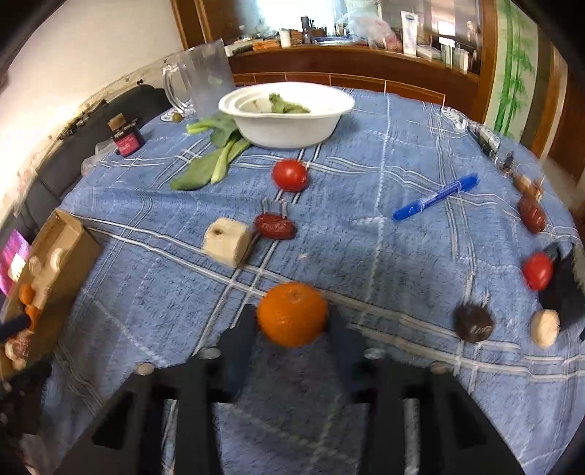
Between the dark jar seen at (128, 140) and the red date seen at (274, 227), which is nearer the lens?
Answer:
the red date
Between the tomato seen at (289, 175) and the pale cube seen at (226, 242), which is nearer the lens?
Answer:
the pale cube
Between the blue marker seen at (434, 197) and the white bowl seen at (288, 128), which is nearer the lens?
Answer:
the blue marker
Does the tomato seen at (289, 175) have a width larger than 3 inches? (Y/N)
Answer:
N
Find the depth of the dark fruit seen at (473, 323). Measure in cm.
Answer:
9.1 centimetres
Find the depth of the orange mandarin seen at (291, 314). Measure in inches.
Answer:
4.0 inches
